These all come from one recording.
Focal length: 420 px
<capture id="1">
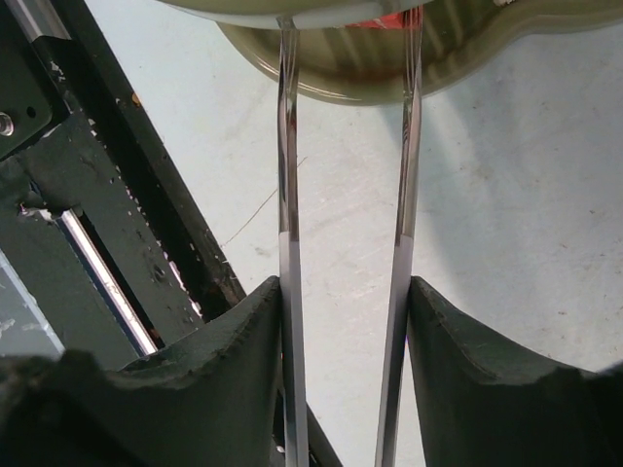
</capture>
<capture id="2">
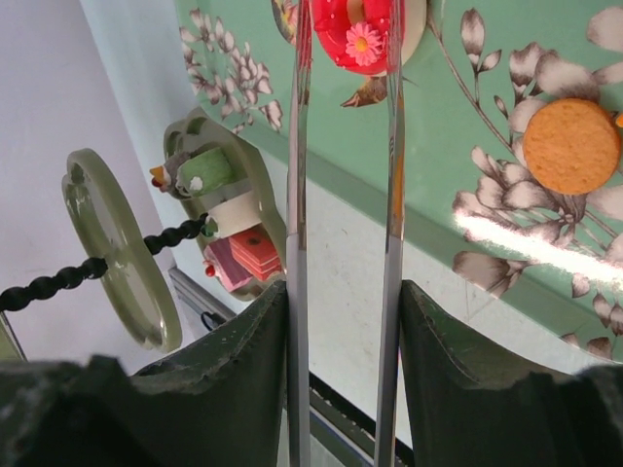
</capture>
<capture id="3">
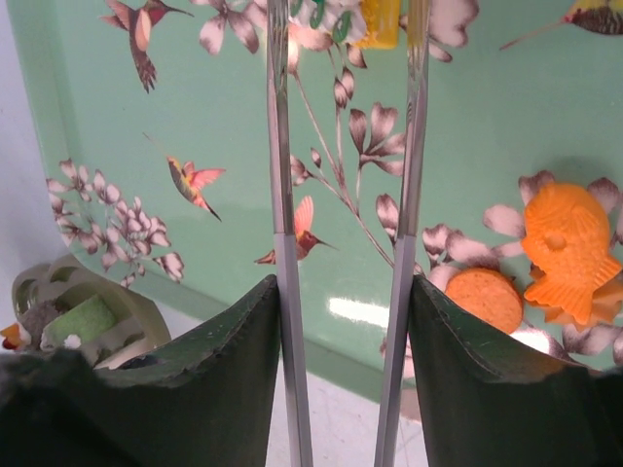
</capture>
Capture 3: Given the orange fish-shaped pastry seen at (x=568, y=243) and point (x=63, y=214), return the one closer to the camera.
orange fish-shaped pastry seen at (x=568, y=243)

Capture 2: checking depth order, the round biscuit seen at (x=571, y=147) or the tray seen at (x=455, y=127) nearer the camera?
round biscuit

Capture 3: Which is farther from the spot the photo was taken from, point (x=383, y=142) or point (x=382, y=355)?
point (x=382, y=355)

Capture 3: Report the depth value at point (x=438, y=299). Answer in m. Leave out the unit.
0.113

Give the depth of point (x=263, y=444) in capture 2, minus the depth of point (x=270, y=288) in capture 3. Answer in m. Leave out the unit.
-0.033

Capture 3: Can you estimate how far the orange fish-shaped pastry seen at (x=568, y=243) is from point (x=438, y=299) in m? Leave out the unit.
0.097

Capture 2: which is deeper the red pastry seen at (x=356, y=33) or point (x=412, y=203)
point (x=412, y=203)

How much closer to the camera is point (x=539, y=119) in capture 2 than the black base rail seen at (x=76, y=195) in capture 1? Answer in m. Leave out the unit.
0.087

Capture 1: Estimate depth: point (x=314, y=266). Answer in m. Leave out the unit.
0.236

